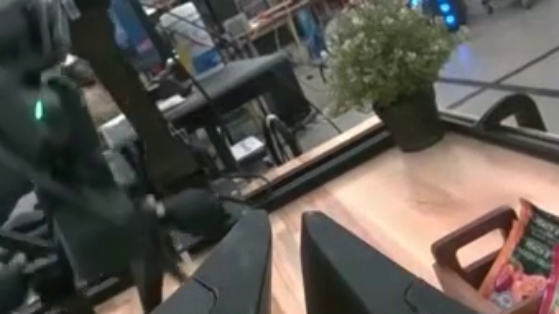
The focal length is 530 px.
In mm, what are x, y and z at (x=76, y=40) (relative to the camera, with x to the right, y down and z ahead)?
(-239, -137, 604)

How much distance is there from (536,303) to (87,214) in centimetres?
28.9

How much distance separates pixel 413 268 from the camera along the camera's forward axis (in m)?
0.52

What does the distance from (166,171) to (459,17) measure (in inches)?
159.53

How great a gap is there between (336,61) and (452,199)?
236mm

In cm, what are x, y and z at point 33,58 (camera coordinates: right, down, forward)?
(-16.5, -6.6, 34.3)

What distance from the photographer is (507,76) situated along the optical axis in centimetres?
323.6

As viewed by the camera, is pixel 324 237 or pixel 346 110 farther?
pixel 346 110

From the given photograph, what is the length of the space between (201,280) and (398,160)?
711 millimetres

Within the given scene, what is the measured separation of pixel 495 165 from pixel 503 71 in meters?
2.92

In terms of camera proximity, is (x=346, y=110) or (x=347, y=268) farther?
(x=346, y=110)

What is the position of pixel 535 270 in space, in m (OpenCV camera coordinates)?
(0.166, 0.074, 0.366)

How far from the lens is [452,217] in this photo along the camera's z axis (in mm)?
570

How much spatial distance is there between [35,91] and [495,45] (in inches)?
155.19

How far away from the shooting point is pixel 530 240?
385 millimetres

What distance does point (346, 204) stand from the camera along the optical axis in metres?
0.70

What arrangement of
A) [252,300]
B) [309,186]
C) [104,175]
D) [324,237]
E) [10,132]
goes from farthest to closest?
[309,186] → [104,175] → [10,132] → [324,237] → [252,300]

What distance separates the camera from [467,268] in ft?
1.40

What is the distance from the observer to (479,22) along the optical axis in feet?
14.76

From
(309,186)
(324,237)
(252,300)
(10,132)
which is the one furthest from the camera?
(309,186)

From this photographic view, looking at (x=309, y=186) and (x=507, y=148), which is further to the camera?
(x=309, y=186)

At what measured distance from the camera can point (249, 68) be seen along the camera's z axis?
1294mm

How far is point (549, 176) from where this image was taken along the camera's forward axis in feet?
1.84
